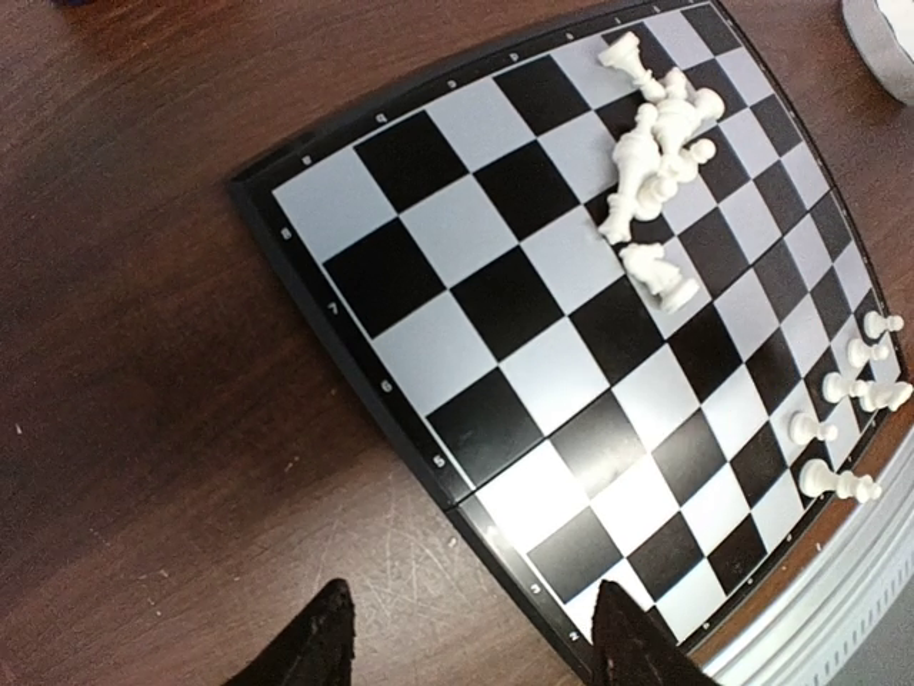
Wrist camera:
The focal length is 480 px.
Left or right: where is the white pawn @ (x=804, y=428) relative to the jaws?
a) right b) left
a)
Determine whether the board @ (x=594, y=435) is positioned to the right of the gripper in the frame.
a) Yes b) No
a)
